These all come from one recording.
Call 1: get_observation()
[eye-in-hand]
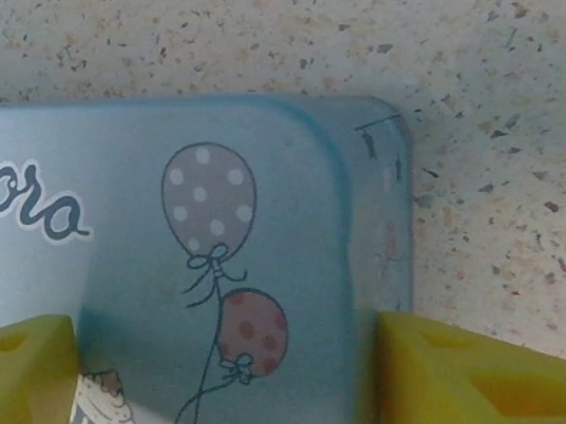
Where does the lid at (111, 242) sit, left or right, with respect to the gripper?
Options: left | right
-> left
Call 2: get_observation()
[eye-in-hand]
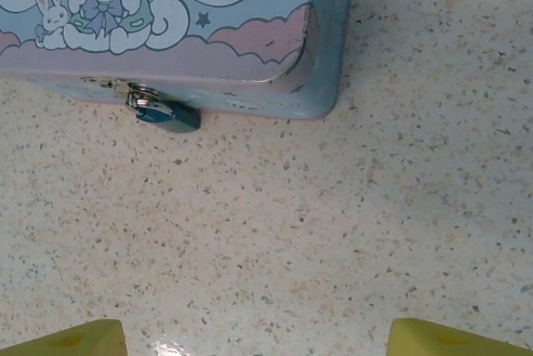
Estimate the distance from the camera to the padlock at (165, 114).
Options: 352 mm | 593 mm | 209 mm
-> 209 mm
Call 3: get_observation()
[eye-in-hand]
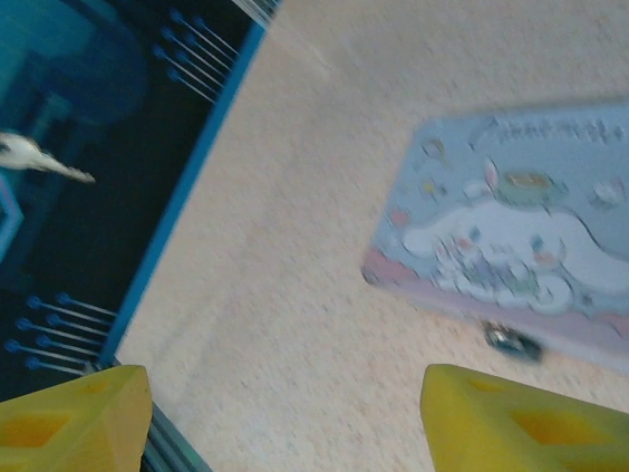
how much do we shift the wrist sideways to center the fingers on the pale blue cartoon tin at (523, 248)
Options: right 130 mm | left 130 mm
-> right 130 mm
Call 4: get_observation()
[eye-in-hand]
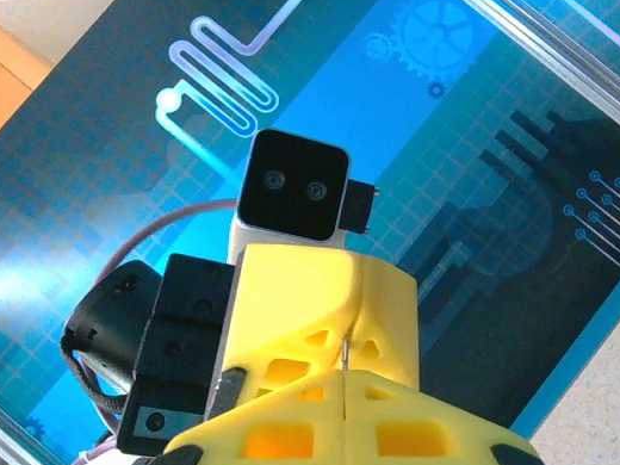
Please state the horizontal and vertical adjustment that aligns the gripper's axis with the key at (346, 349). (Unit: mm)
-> Right 0 mm, up 1 mm
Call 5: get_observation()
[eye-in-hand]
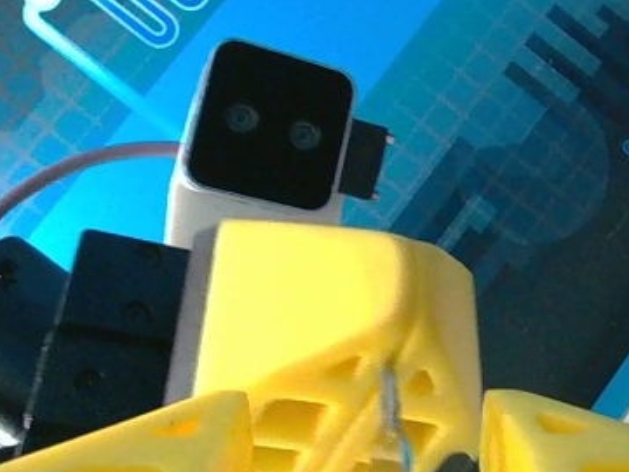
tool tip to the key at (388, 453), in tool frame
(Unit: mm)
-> Right 4 mm, down 17 mm, forward 10 mm
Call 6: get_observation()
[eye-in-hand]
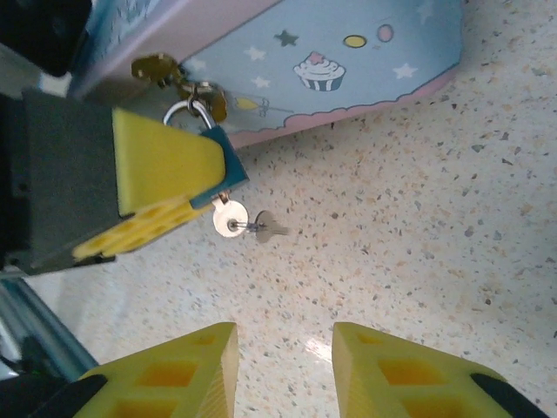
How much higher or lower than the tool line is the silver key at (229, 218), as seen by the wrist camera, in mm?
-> Up 12 mm
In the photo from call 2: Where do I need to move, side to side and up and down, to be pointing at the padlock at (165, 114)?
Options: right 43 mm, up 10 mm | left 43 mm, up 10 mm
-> left 43 mm, up 10 mm
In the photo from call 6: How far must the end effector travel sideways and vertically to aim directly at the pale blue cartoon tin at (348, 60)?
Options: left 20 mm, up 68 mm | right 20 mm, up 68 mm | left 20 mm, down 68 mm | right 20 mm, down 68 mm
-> right 20 mm, up 68 mm
